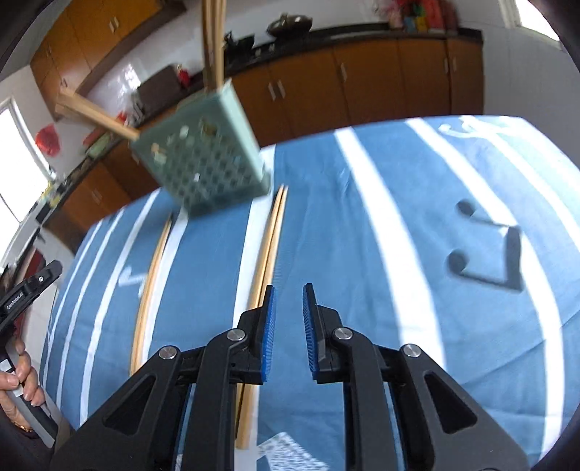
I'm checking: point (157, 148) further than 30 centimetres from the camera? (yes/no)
No.
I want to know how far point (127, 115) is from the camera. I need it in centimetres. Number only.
147.4
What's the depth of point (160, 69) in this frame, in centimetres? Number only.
128.3
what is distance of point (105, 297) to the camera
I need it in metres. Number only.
0.256
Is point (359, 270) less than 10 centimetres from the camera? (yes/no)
No.
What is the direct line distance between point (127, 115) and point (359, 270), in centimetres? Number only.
236.6
